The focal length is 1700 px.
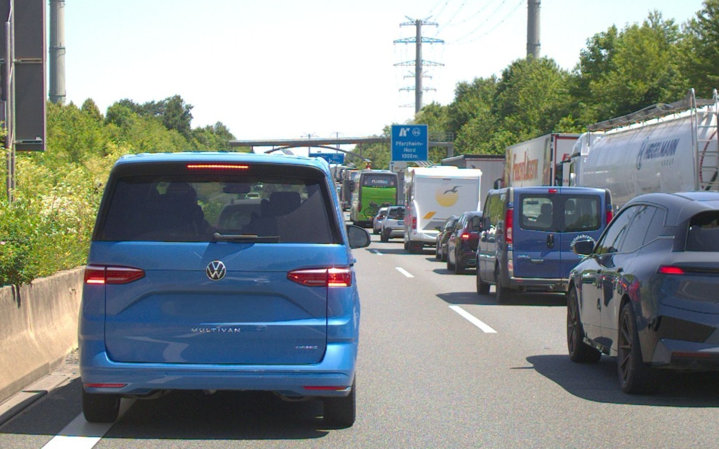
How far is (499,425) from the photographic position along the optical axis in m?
12.1

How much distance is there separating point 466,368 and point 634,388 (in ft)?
6.92

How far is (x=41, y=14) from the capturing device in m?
19.8

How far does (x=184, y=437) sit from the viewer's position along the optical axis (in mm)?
11163

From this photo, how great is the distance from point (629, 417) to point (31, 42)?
983cm

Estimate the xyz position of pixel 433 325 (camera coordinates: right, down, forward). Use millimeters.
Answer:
(963, 1313, 22240)

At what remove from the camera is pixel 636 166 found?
38497 mm

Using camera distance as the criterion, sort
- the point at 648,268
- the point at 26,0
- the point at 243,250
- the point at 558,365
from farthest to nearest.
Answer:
the point at 26,0 > the point at 558,365 > the point at 648,268 > the point at 243,250

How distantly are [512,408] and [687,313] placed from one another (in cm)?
155

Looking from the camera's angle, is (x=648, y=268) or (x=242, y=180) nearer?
(x=242, y=180)

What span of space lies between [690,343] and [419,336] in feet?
23.9

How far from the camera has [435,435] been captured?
1142cm

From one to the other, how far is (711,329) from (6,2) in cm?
1011

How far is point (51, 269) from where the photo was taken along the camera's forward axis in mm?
15461

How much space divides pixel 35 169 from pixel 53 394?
14.7 feet

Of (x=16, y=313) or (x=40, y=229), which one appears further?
(x=40, y=229)

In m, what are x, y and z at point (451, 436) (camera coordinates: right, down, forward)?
(0.62, 1.43, 11.49)

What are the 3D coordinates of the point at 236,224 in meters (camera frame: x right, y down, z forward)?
(-0.79, 0.00, 10.92)

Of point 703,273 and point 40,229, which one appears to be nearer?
point 703,273

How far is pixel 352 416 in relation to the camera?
11.0 meters

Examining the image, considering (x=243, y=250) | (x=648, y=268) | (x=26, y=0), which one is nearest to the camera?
(x=243, y=250)

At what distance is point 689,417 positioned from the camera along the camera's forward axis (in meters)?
12.8

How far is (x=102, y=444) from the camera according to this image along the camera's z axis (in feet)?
35.4
